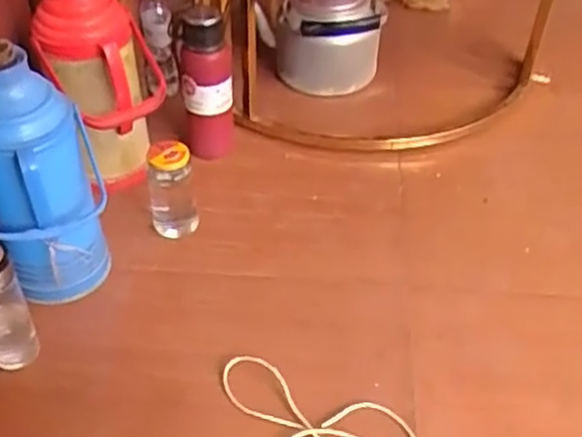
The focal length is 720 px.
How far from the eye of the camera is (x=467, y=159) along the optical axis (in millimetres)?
1344

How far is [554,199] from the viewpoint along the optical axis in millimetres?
1207

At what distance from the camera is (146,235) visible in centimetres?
116.5

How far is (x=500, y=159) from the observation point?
1330 millimetres

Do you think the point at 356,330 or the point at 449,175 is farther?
the point at 449,175

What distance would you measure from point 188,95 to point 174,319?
15.73 inches

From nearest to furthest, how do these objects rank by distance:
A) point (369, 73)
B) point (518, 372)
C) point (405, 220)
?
point (518, 372), point (405, 220), point (369, 73)

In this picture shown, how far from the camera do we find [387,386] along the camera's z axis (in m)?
0.94

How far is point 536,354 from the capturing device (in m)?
1.00

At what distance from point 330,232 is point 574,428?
46.6 centimetres

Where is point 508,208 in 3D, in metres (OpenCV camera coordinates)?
(0.361, -0.016, 1.212)

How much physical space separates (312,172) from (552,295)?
1.475 ft

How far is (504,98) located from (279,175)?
1.781 ft

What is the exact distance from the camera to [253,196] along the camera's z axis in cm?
124.4

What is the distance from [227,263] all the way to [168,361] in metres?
0.21

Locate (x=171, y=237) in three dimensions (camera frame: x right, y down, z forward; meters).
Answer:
(-0.195, 0.031, 1.161)

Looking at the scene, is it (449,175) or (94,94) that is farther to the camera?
(449,175)

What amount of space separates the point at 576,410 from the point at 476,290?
0.763 feet

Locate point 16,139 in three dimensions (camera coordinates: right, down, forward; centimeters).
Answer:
(-33.7, -9.7, 88.0)

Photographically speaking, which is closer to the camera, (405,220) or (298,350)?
(298,350)

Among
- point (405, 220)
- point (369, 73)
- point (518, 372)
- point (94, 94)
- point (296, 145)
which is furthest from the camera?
point (369, 73)

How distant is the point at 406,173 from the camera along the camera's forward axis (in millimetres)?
1331

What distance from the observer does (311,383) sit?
0.95 metres
